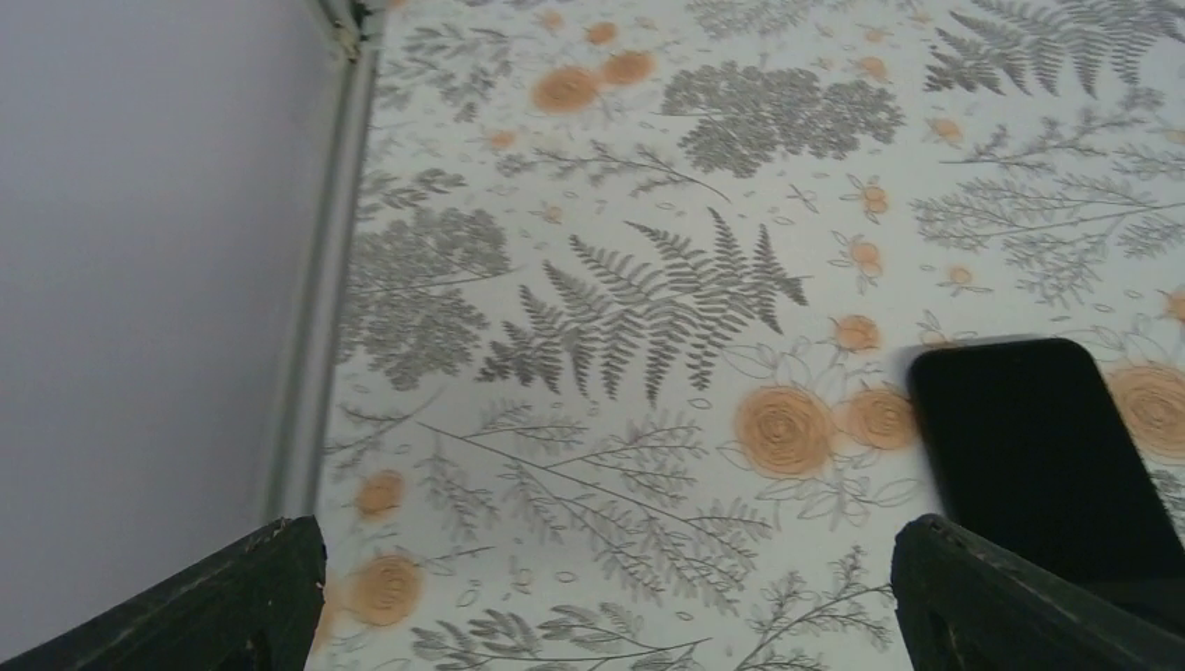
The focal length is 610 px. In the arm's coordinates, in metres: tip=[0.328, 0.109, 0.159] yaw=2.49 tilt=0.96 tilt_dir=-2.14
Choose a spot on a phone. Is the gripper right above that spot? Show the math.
Phone: at (1043, 481)
Where the gripper would land: (656, 624)
Gap right in the image ≈ 0.147 m
Gap up in the image ≈ 0.045 m
Image right, in the arm's axes = (cos(yaw), sin(yaw)) = (cos(2.49), sin(2.49)) = (-0.795, 0.606)
Image up, in the arm's axes = (-sin(yaw), cos(yaw)) = (-0.606, -0.795)
Move = gap right × image right + gap up × image up = 0.147 × (-0.795, 0.606) + 0.045 × (-0.606, -0.795) = (-0.144, 0.053) m
Target = tip + move = (0.328, 0.109) + (-0.144, 0.053) = (0.184, 0.162) m
Distance to move = √((-0.144)² + 0.053²) = 0.153 m
Lined up (within 0.02 m)? 0.153 ≥ 0.02, so no
